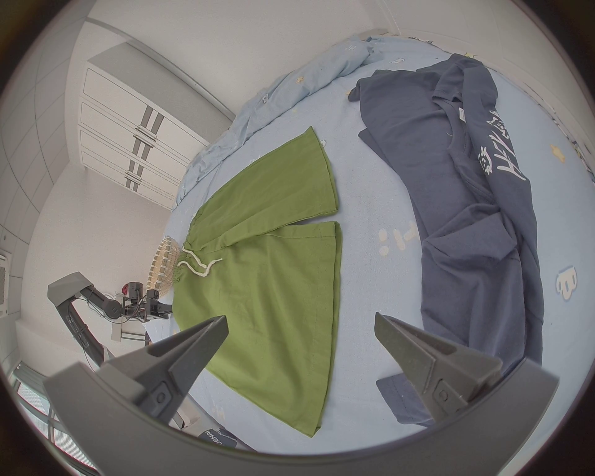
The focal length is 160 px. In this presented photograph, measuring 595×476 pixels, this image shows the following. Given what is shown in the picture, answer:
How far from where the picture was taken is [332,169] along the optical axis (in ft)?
0.834

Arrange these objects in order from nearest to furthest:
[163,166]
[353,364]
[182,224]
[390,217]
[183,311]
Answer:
1. [353,364]
2. [390,217]
3. [183,311]
4. [182,224]
5. [163,166]

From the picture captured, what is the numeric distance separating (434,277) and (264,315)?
0.206 meters

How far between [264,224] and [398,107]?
318mm

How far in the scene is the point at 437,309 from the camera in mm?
102

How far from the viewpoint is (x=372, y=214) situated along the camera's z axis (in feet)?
0.609

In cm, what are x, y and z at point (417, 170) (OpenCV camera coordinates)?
(14.8, -8.3, 15.8)

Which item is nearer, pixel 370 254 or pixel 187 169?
pixel 370 254

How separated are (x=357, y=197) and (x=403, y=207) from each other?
0.206 ft

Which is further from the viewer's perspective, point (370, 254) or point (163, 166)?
point (163, 166)

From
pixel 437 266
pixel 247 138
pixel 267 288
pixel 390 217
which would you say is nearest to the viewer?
pixel 437 266

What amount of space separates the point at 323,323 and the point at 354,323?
0.115 feet

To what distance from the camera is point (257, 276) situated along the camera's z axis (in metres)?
0.246

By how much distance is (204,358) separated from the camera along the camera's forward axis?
0.199 ft

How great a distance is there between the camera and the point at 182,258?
0.440 metres

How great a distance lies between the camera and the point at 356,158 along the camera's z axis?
23.3cm

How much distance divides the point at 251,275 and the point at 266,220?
0.093 metres

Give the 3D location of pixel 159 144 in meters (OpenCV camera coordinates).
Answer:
(-1.268, -0.869, 1.071)

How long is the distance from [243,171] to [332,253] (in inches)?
14.95

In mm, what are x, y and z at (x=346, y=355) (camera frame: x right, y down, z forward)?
(53, 124, 143)

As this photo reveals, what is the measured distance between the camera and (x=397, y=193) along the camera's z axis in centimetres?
17.5

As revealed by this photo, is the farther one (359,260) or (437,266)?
(359,260)

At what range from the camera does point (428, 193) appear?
0.141 metres
